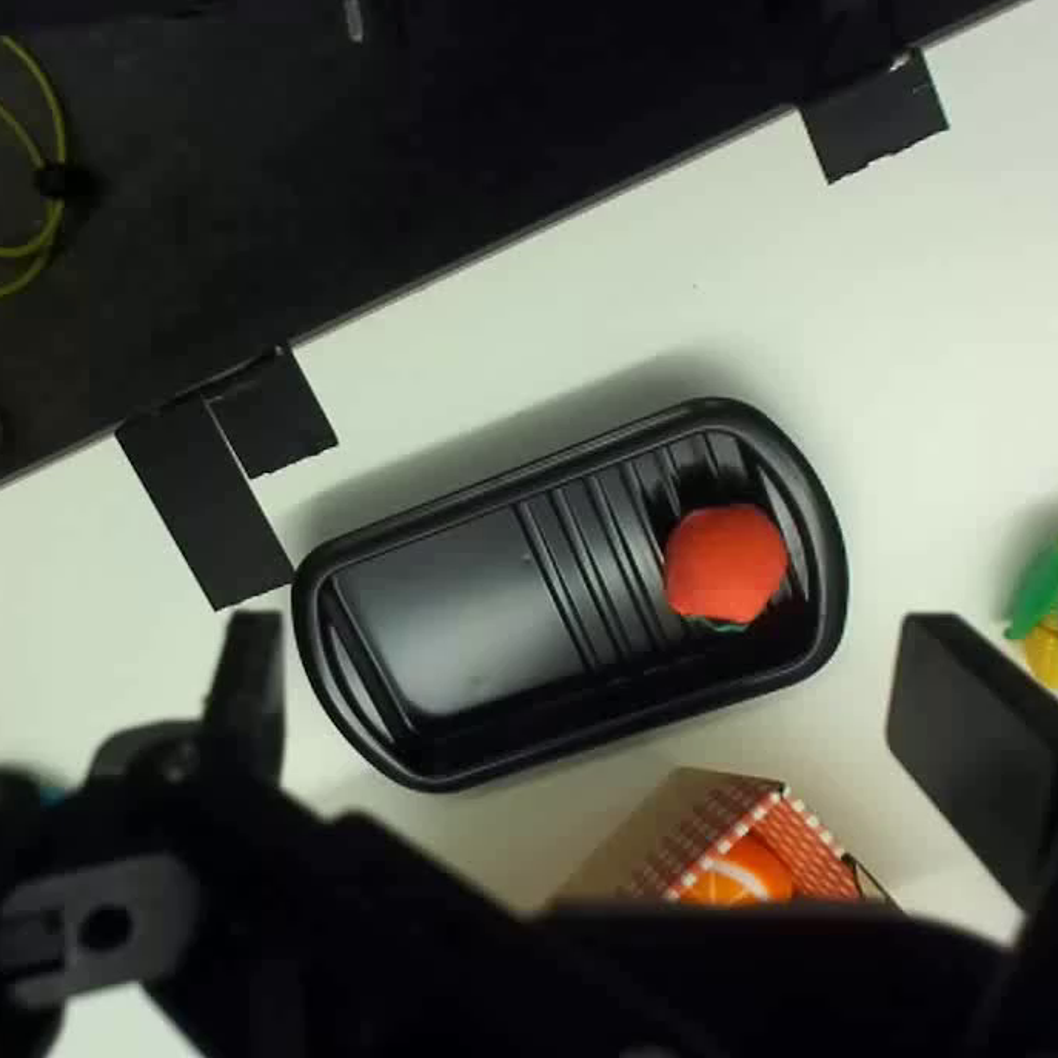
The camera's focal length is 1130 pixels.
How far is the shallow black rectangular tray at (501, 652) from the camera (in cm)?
54.2
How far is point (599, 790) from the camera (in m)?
0.61
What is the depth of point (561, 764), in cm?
60.8
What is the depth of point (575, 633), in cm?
57.4
